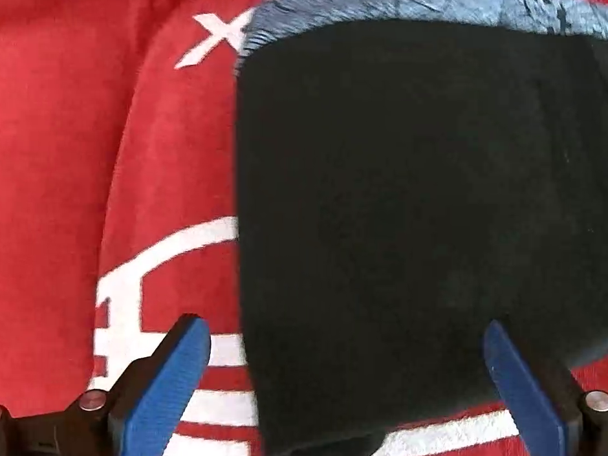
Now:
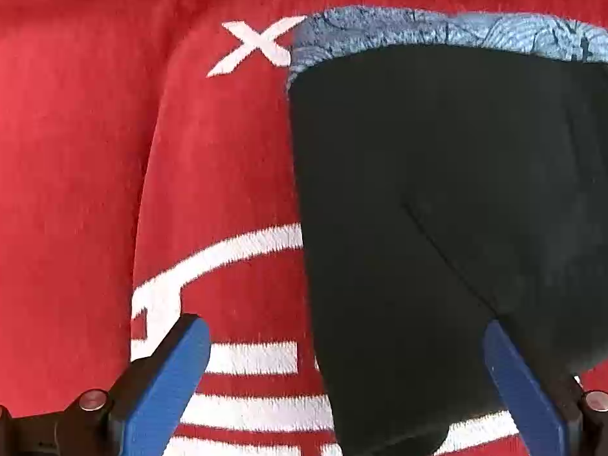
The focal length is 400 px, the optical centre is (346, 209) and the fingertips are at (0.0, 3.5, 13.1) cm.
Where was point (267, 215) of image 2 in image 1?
[223, 204]
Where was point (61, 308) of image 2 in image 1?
[33, 298]
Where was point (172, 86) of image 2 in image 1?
[143, 81]
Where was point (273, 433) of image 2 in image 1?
[223, 426]
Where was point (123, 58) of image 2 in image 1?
[101, 56]
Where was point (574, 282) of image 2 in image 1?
[544, 276]
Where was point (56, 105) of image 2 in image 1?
[36, 103]
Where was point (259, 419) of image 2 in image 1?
[208, 412]
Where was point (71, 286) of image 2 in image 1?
[43, 276]
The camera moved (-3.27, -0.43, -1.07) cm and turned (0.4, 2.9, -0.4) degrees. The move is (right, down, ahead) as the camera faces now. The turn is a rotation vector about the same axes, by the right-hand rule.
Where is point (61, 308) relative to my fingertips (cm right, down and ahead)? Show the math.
In image 1: (33, 298)
Lens distortion: too large to triangulate
Estimated depth ≈ 17.8 cm
Right of the camera ≈ -16.0 cm
Down from the camera ≈ 5.6 cm
Offset = (right, down, depth) − fingertips = (-16.0, 5.6, 17.8) − (0.0, 3.5, 13.1) = (-16.0, 2.1, 4.7) cm
Between the fingers? no
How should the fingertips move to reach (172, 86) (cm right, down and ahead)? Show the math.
In image 1: (143, 81)
Lens distortion: too large to triangulate
Estimated depth ≈ 24.6 cm
Right of the camera ≈ -11.9 cm
Down from the camera ≈ -8.4 cm
Offset = (right, down, depth) − fingertips = (-11.9, -8.4, 24.6) − (0.0, 3.5, 13.1) = (-11.9, -11.9, 11.5) cm
Between the fingers? no
